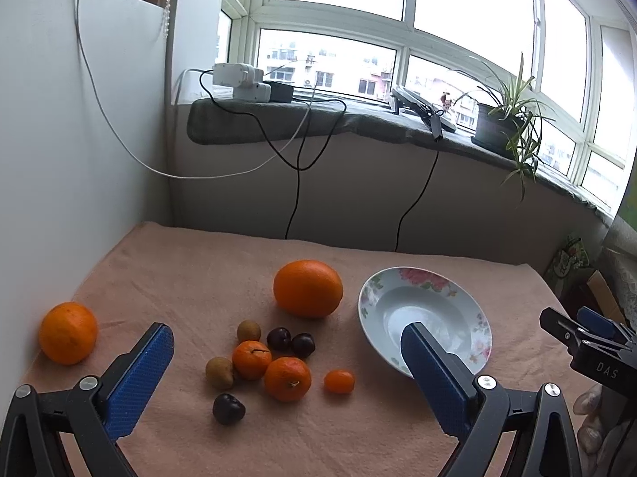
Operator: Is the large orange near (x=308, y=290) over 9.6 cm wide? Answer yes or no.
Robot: no
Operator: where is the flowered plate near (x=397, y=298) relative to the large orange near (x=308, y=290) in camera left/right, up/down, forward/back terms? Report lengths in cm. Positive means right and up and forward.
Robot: [+11.9, -2.2, +4.8]
